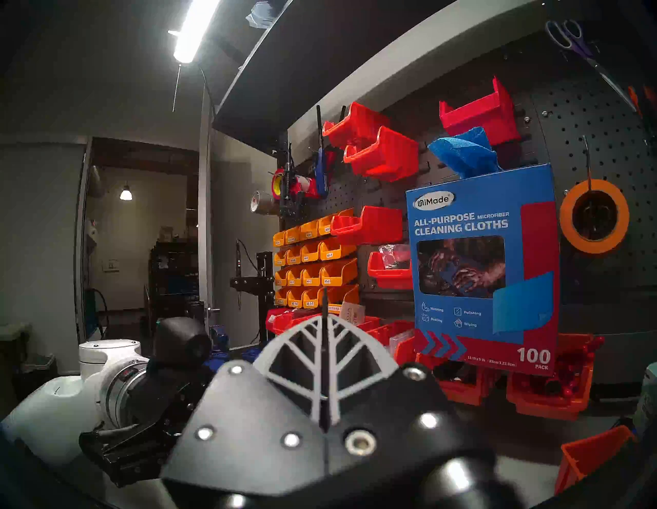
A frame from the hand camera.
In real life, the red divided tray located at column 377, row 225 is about 17 centimetres long.
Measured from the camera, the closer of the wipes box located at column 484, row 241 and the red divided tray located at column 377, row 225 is the wipes box.
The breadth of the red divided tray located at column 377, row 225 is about 8 centimetres.
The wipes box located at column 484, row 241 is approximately 17 centimetres in width.
